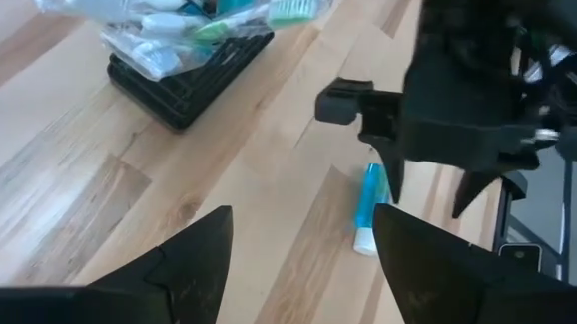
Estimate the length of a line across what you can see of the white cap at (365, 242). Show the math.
Real size ≈ 2.6 cm
Opposite edges: (365, 228), (365, 255)
Size in the image = 255 - 228 = 27 px
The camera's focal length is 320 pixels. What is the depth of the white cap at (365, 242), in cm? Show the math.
Depth = focal length × real size / size in the image = 320 × 2.6 / 27 = 30.8 cm
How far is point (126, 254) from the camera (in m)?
0.238
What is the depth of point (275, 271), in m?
0.278
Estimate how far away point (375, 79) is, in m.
0.407
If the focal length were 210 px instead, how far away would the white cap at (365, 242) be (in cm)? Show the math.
Depth = focal length × real size / size in the image = 210 × 2.6 / 27 = 20.2 cm
